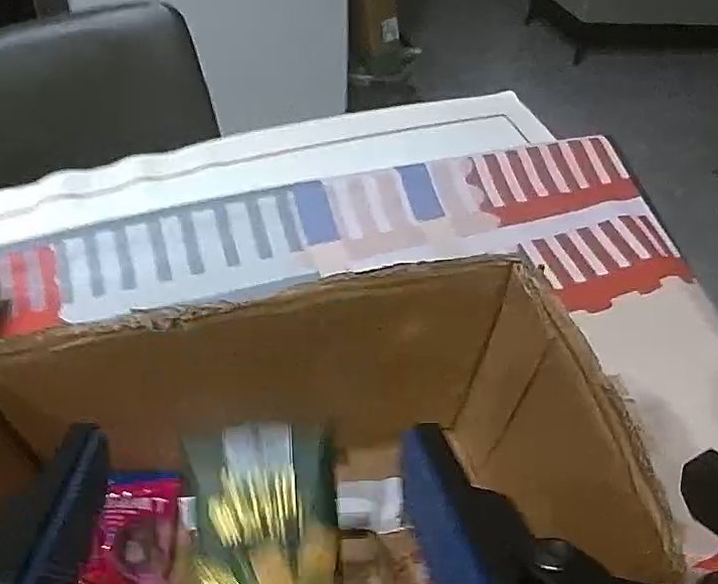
the surface at (475, 292) vs the surface at (593, 63) farther: the surface at (593, 63)
distance from camera to the surface at (95, 272): 415 mm
est. distance the surface at (95, 272) to the surface at (24, 319): 62 mm
more distant of the surface at (584, 104) / the surface at (24, 319): the surface at (584, 104)
